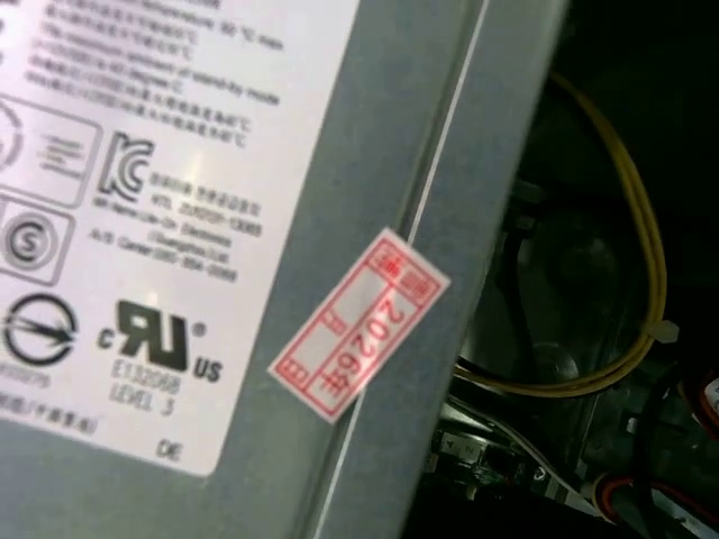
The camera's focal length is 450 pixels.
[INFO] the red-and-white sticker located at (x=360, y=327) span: 1.5 cm
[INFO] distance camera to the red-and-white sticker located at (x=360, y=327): 3.6 cm
